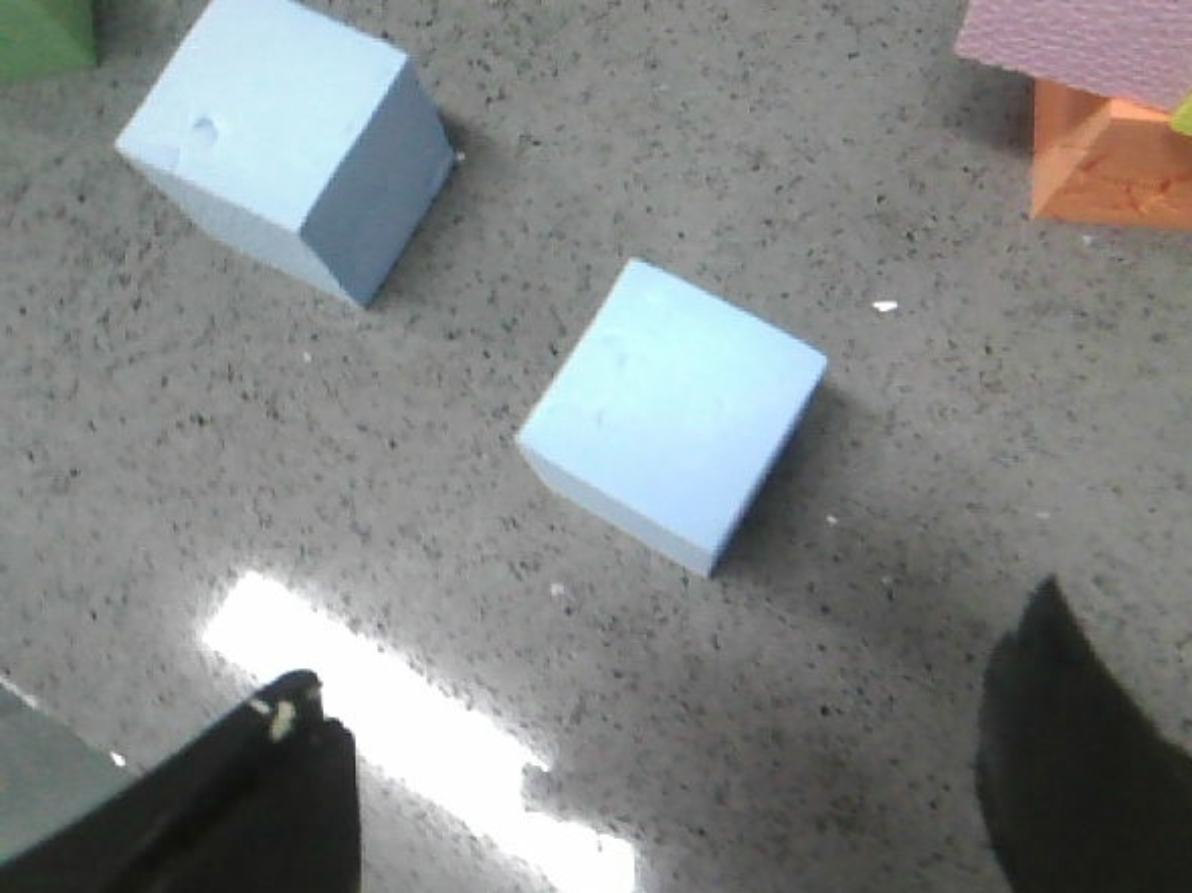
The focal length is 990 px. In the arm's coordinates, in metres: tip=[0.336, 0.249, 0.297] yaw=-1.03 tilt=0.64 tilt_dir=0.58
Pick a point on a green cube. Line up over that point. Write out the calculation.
Green cube: pixel (47, 35)
Spot straight below the gripper: (685, 741)
Offset right in the picture: about -0.199 m
Offset up in the picture: about 0.226 m
Picture right, in the arm's axes = (cos(yaw), sin(yaw)) = (cos(-1.03), sin(-1.03)) = (0.515, -0.857)
Picture up, in the arm's axes = (-sin(yaw), cos(yaw)) = (0.857, 0.515)
Move = offset right * picture right + offset up * picture up = -0.199 * (0.515, -0.857) + 0.226 * (0.857, 0.515) = (0.091, 0.287) m
New position = tip + move = (0.336, 0.249) + (0.091, 0.287) = (0.427, 0.536) m
Length of the move = sqrt(0.091^2 + 0.287^2) = 0.301 m
Already lined up (within 0.02 m)? 0.301 >= 0.02, so no
